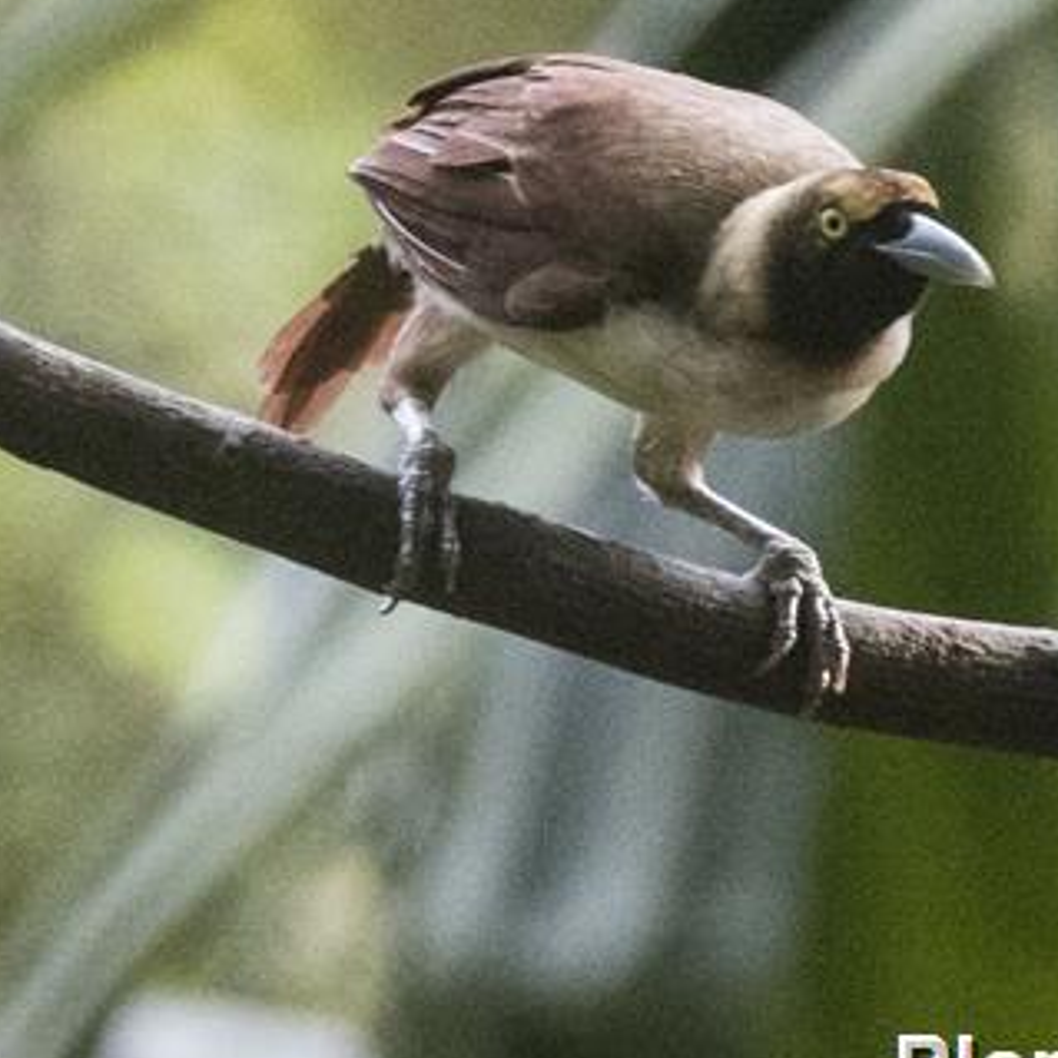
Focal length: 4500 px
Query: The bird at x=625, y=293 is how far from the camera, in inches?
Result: The depth is 51.2 in.
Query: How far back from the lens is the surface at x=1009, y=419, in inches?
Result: Somewhere near 56.7 in.
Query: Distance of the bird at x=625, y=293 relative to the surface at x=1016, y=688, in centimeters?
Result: Roughly 17.0 cm.
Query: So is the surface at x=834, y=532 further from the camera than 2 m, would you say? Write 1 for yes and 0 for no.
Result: 0
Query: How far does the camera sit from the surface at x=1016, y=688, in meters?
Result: It's 1.231 m away.
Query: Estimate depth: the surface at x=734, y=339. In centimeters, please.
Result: About 126.9 cm.
